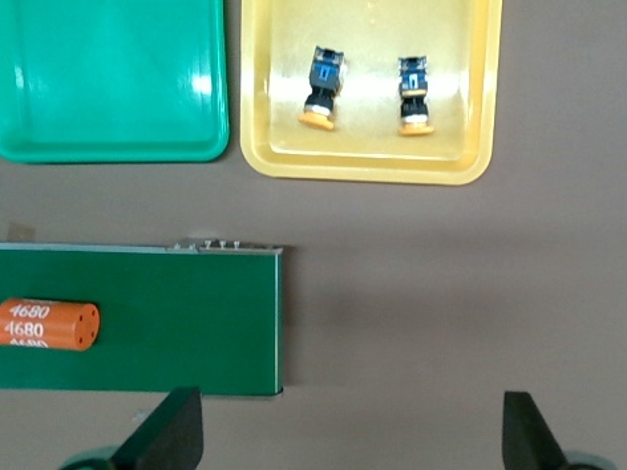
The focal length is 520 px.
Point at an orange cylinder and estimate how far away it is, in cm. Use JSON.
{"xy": [20, 321], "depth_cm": 48.7}
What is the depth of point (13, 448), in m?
0.608
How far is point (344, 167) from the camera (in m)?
0.545
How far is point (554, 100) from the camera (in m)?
0.564
